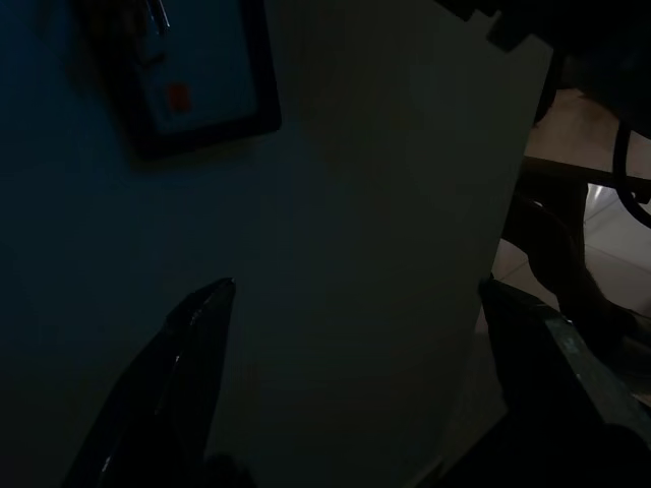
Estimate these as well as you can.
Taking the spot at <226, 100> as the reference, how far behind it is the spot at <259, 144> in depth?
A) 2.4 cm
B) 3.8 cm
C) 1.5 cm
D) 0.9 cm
B
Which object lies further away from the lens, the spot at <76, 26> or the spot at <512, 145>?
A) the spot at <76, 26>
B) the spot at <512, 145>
B
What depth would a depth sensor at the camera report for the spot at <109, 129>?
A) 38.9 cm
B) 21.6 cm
B
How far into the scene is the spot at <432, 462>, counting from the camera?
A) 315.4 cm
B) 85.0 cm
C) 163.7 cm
B
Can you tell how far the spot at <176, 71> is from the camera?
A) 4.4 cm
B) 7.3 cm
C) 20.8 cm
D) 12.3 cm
C
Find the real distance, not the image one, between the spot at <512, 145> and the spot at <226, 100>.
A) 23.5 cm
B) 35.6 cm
B
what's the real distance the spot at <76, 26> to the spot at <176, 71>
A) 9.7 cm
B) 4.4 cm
B
